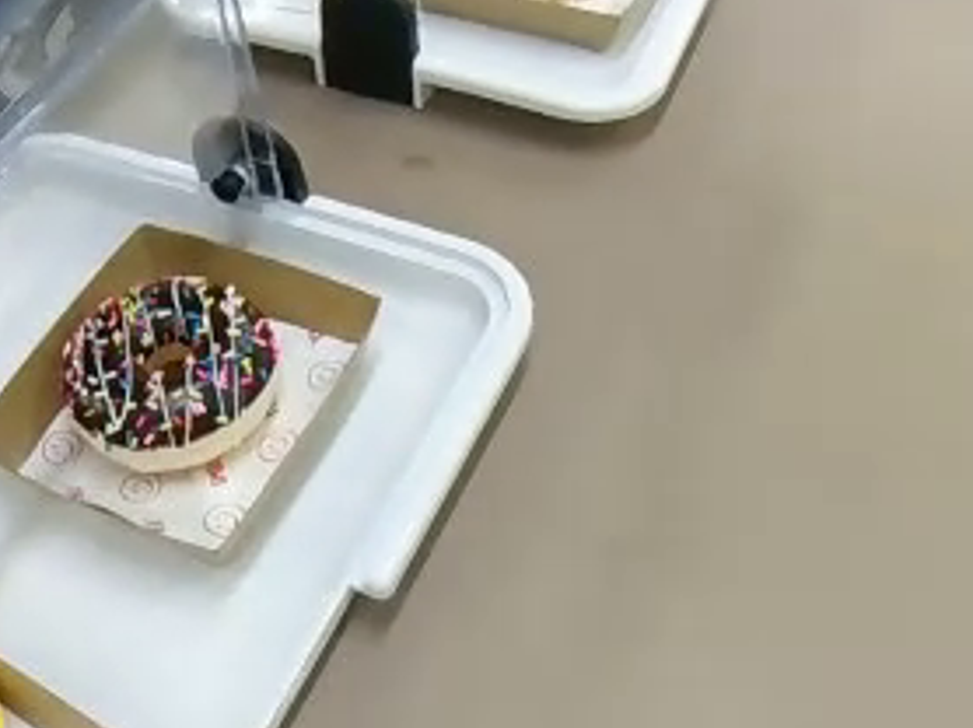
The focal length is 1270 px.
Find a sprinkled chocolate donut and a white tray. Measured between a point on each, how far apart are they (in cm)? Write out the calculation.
Sprinkled chocolate donut: pixel (173, 365), depth ~ 53.1 cm
White tray: pixel (183, 652), depth ~ 49.5 cm
Gap across the image ~ 11.7 cm
Depth gap = 53.1 - 49.5 = 3.6 cm
Distance = sqrt(gap across the image**2 + depth gap**2) = sqrt(11.7**2 + 3.6**2) = 12.2 cm
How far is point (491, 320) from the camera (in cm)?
54.5
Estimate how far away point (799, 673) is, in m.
0.470
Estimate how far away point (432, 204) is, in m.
0.620
